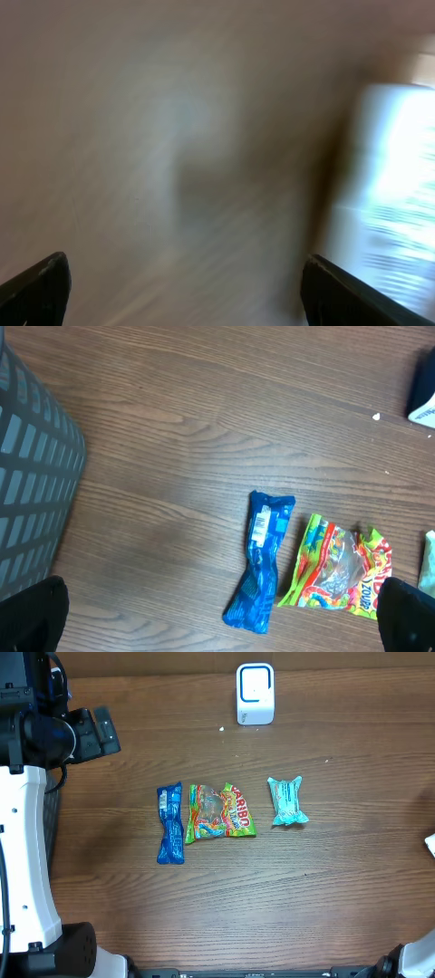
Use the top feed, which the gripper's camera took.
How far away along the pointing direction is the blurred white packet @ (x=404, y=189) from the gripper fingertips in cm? 6.8 centimeters
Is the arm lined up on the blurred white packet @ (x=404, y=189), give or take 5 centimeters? No
